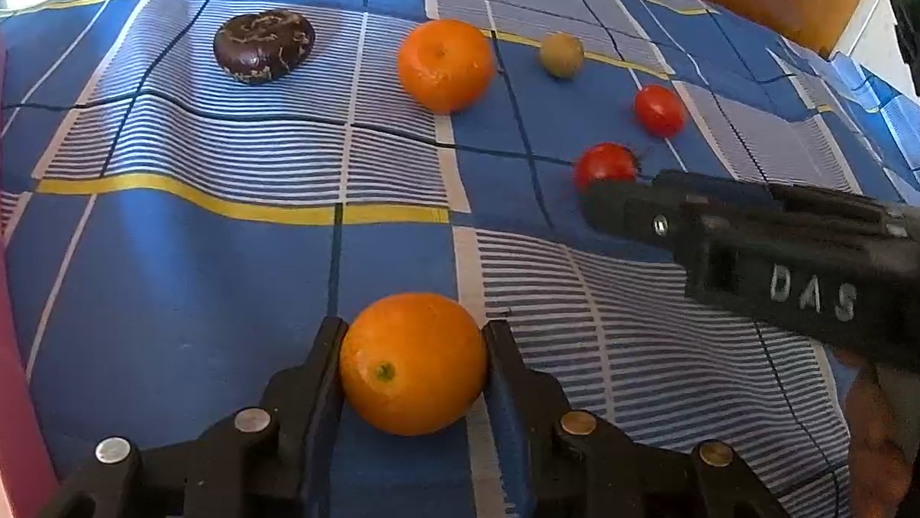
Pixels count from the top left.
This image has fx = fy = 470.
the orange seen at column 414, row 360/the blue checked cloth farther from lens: the blue checked cloth
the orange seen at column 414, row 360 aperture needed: 3.3cm
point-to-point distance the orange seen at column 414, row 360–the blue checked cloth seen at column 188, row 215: 9.1cm
